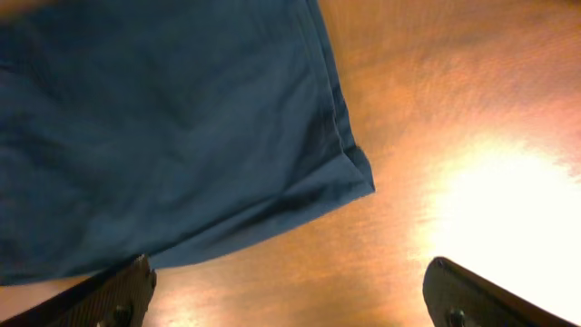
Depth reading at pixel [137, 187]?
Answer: 29.8cm.
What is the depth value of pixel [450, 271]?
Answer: 8.2cm.
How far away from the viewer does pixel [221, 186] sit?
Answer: 28.9cm.
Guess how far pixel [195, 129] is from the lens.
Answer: 28.9cm.
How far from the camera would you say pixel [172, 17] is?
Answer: 27.9cm.
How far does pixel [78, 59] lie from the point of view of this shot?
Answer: 28.7cm.
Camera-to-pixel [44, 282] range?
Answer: 35.7cm.
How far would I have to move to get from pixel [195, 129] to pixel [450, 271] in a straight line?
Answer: 25.6cm.
